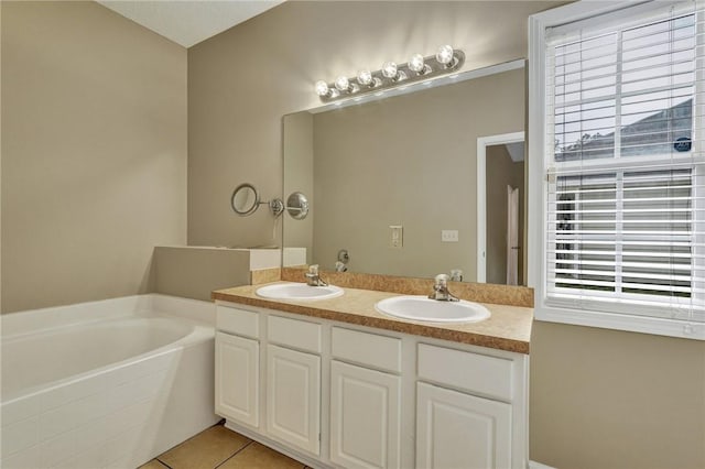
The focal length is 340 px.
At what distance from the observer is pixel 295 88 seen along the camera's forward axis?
243cm

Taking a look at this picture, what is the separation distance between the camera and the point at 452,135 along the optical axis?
1.80 meters

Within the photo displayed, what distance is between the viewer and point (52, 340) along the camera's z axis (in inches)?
84.7

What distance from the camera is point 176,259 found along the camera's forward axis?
8.79 ft

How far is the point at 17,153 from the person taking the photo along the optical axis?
2.08 m

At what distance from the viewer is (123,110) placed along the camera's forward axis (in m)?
2.60

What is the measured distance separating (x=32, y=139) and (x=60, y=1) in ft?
3.09

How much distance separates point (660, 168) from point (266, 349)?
1920 millimetres

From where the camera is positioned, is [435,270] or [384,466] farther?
[435,270]

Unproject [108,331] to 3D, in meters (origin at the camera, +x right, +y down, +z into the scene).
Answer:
(-1.69, 0.68, 2.39)

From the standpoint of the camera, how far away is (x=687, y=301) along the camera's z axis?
133cm

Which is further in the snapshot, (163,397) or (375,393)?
(163,397)

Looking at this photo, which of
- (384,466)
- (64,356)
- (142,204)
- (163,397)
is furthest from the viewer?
(142,204)

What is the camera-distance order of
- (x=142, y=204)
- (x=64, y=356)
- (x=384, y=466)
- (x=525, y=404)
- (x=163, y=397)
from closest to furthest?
(x=525, y=404) < (x=384, y=466) < (x=163, y=397) < (x=64, y=356) < (x=142, y=204)

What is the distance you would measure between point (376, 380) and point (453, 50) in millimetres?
1659

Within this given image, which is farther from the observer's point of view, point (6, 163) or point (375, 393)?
point (6, 163)

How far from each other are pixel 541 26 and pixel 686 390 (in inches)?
64.1

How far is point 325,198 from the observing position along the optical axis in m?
2.24

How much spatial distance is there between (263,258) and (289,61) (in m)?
1.41

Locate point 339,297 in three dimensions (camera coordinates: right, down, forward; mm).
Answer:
(-67, 335, 1824)

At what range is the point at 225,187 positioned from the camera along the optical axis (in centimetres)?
280

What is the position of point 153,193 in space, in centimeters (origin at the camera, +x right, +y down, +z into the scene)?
(-161, -34, 280)

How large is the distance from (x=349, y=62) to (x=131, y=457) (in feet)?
8.14
